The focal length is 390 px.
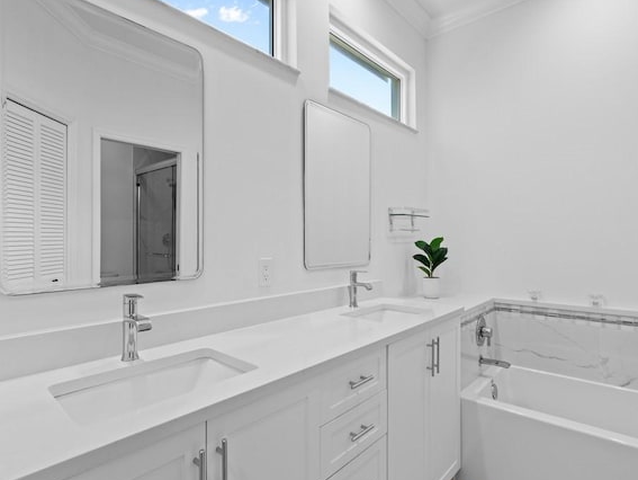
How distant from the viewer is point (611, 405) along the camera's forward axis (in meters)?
2.04

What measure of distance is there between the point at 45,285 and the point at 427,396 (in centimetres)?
142

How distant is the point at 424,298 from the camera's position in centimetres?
253

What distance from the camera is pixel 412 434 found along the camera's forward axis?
1.52 metres

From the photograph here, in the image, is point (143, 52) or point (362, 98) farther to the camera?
point (362, 98)

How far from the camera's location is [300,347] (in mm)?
1226

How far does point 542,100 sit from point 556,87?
0.10m

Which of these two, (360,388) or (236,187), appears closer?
(360,388)

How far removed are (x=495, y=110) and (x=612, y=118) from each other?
68 cm

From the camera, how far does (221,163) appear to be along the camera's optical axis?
1498 mm

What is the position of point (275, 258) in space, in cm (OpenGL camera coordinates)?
(-19, -8, -170)

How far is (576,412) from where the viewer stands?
6.98ft

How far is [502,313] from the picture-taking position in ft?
8.22

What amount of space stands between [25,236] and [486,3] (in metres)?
2.94

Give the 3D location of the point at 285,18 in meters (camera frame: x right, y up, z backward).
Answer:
(-0.16, 1.03, -1.82)

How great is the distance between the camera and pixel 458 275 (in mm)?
2767

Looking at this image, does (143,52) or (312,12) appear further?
(312,12)

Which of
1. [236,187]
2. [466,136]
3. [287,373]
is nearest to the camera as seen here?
[287,373]

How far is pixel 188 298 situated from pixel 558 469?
5.73 ft

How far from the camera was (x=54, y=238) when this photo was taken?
1093mm

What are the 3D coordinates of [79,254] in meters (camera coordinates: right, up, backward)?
(-0.68, -0.04, -1.14)

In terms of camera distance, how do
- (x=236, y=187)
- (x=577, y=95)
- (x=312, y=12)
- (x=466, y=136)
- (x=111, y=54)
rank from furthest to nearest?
1. (x=466, y=136)
2. (x=577, y=95)
3. (x=312, y=12)
4. (x=236, y=187)
5. (x=111, y=54)

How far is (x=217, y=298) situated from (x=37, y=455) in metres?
0.86
